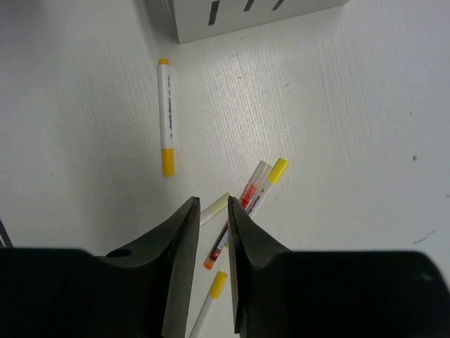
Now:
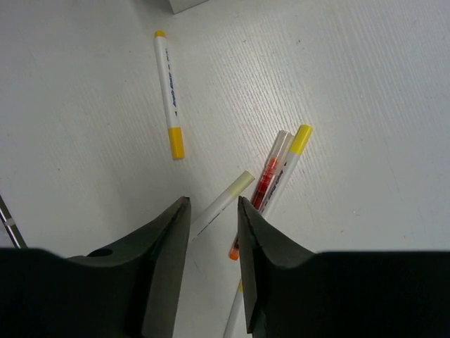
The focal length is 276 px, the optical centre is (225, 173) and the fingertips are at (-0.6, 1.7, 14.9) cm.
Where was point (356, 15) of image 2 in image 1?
[337, 69]
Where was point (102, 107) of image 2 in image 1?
[100, 120]
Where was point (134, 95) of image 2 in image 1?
[133, 113]
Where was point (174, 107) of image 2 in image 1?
[170, 130]
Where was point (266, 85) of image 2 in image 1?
[254, 119]
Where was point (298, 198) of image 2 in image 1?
[270, 220]
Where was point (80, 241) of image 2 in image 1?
[64, 241]
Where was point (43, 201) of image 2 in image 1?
[32, 201]
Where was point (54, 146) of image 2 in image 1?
[49, 151]
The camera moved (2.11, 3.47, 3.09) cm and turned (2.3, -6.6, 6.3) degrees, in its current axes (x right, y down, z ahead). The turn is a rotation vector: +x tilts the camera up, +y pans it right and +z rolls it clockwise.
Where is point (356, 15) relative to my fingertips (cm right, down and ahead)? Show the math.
Same point in image 1: (337, 69)
Lens distortion: small
Without the rotation = (337, 69) rotated by (-2.3, 6.6, -6.3) degrees = (362, 63)
Parallax in y = 63 - 15 = 48 px
Pixels from centre = 63 - 173 = -110 px
Depth = (focal length * move down - pixels from centre * move ahead) / parallax = (276 * 3.47 - (-110) * 3.09) / 48 = (957.72 - (-339.9)) / 48 = 1297.62 / 48 = 27.0 cm
Right of the camera ≈ 13.0 cm
Down from the camera ≈ -15.6 cm
From the fingertips = (right, down, depth) - fingertips = (13.0, -15.6, 27.0) - (-0.6, 1.7, 14.9) = (13.6, -17.3, 12.1) cm
Between the fingers? no
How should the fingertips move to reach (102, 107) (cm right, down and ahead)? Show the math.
Same point in image 1: (100, 120)
Lens distortion: small
Without the rotation = (100, 120) rotated by (-2.3, 6.6, -6.3) degrees = (133, 145)
Parallax in y = 145 - 107 = 38 px
Pixels from centre = 145 - 173 = -28 px
Depth = (focal length * move down - pixels from centre * move ahead) / parallax = (276 * 3.47 - (-28) * 3.09) / 38 = (957.72 - (-86.52)) / 38 = 1044.24 / 38 = 27.5 cm
Right of the camera = (x - centre x) * depth / focal length = (102 - 225) * 27.5 / 276 = -12.3 cm
Down from the camera = (y - centre y) * depth / focal length = (107 - 173) * 27.5 / 276 = -6.6 cm
From the fingertips = (right, down, depth) - fingertips = (-12.3, -6.6, 27.5) - (-0.6, 1.7, 14.9) = (-11.7, -8.3, 12.6) cm
Between the fingers? no
